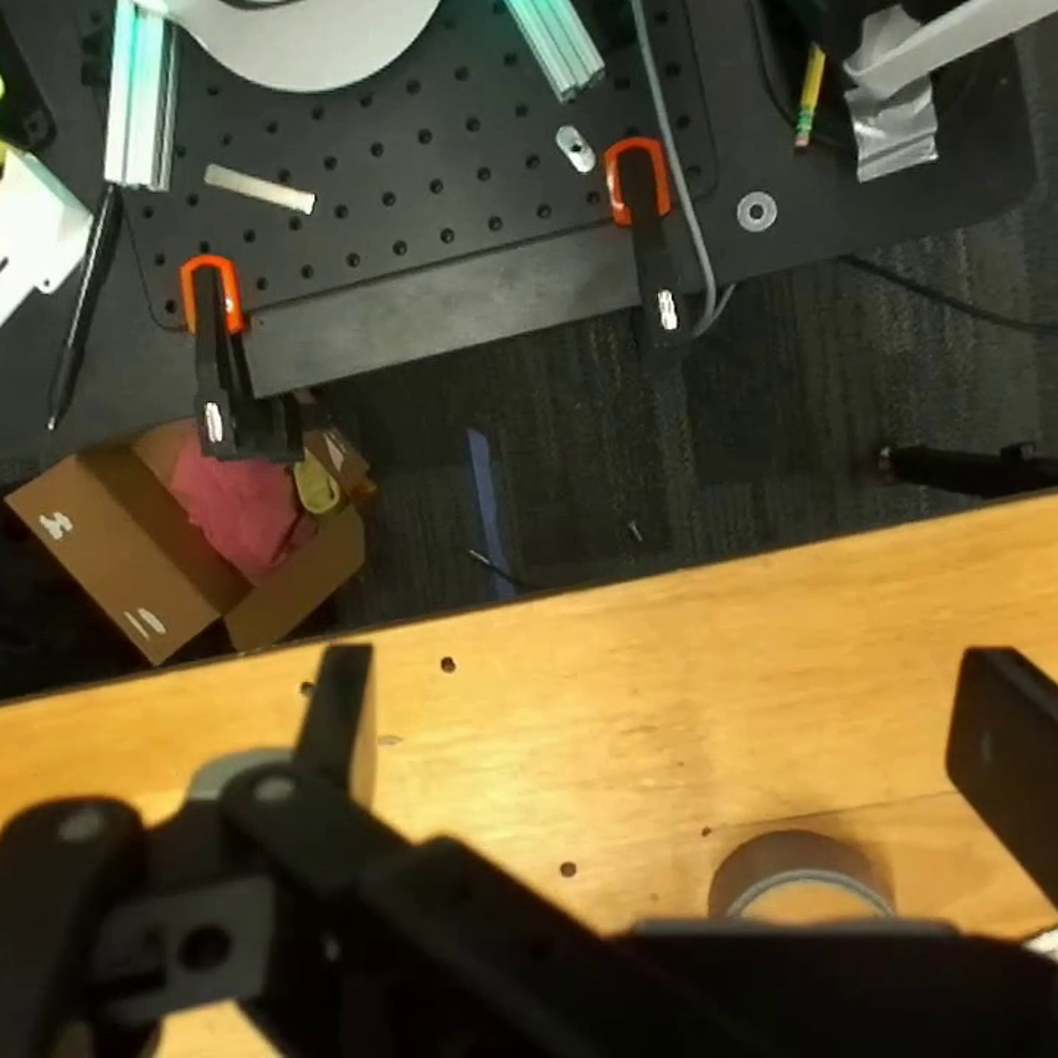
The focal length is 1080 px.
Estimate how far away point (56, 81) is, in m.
0.569
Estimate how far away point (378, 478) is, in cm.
155.3
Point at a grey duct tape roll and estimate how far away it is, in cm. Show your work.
Position in the image: (789, 857)
Endpoints: (714, 874), (879, 873)
Span in the image = sqrt((879 - 714)^2 + (874 - 873)^2) = 165 px
Physical span: about 8.1 cm
Distance from the camera = focal length * physical span / span in the image = 1080 * 8.1 / 165 = 53.0 cm
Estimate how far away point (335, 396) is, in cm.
154.1
